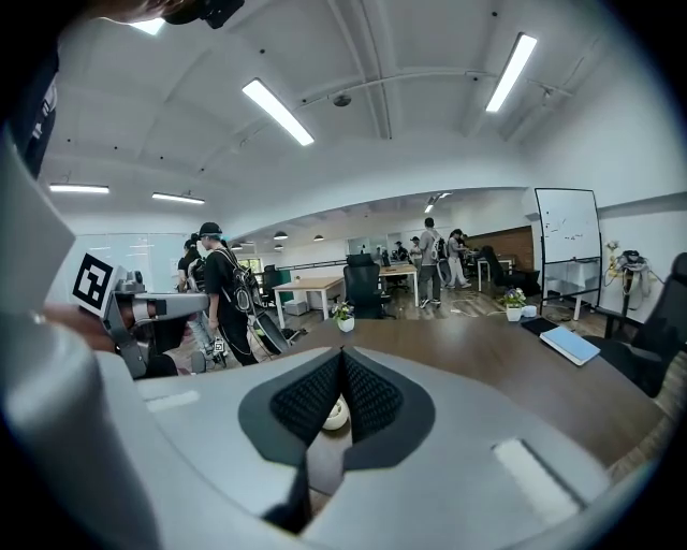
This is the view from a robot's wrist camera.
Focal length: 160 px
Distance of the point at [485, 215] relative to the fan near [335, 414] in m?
Roughly 5.73 m.
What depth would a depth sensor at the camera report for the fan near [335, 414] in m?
Roughly 0.29 m.
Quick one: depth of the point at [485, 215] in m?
Roughly 3.72 m.
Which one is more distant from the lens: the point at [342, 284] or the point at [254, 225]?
The point at [254, 225].
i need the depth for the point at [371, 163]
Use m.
Roughly 2.88 m.
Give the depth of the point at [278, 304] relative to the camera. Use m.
Roughly 2.68 m.
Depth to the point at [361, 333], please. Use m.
Roughly 0.77 m.
